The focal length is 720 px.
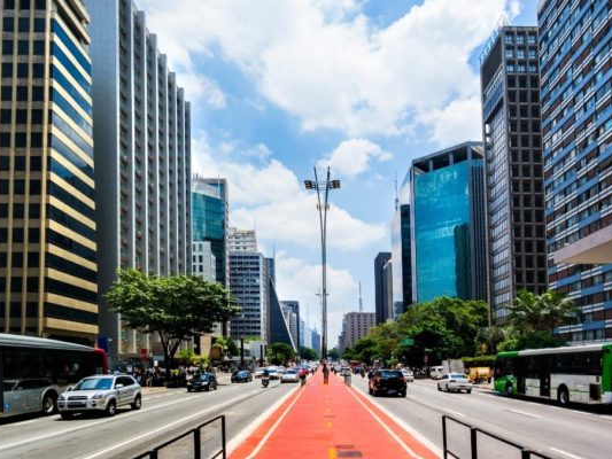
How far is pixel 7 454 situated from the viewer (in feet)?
57.4

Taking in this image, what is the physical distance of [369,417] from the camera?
26066 millimetres

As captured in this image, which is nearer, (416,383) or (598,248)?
(598,248)

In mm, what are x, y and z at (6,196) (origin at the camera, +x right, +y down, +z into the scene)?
(-30487, -3335, 74430)

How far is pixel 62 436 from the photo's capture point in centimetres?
2178

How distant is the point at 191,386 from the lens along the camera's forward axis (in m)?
55.7

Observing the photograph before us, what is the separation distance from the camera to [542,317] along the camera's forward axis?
220 ft

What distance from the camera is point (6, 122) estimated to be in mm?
75576

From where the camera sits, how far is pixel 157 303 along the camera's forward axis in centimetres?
6481

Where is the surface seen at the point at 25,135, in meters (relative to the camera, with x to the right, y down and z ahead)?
(-28.74, -9.62, 74.98)

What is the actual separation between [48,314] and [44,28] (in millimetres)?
29778

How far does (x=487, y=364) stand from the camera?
251ft

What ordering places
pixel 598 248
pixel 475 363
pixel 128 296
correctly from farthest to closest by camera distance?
pixel 475 363
pixel 128 296
pixel 598 248

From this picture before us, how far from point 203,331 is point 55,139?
26.8m

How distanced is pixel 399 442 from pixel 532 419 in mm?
9614

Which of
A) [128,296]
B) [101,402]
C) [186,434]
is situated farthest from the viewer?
[128,296]

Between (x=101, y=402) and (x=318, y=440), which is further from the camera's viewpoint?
(x=101, y=402)

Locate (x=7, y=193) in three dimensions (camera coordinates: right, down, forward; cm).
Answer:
(-3040, -369, 7449)

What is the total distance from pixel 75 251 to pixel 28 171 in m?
10.4

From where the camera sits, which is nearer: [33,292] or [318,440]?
[318,440]

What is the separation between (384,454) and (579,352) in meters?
20.0

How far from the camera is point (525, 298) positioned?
225ft

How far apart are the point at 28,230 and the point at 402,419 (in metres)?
58.1
